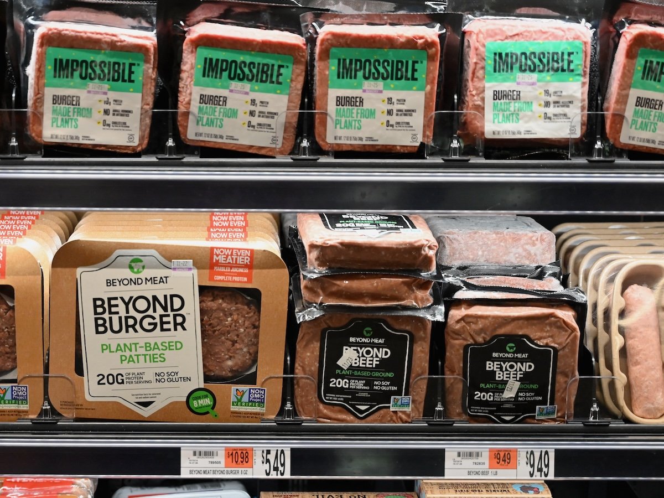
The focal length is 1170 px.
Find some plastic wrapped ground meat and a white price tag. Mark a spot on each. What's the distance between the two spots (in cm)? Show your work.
Plastic wrapped ground meat: pixel (367, 241), depth ≈ 105.2 cm
White price tag: pixel (498, 463), depth ≈ 107.0 cm
Gap across the image ≈ 23.8 cm
Depth gap = 107.0 − 105.2 = 1.8 cm
Total distance = √(gap across the image² + depth gap²) = √(23.8² + 1.8²) = 23.9 cm
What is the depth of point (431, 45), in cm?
101.0
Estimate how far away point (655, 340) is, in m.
1.09
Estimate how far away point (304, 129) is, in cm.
103.2
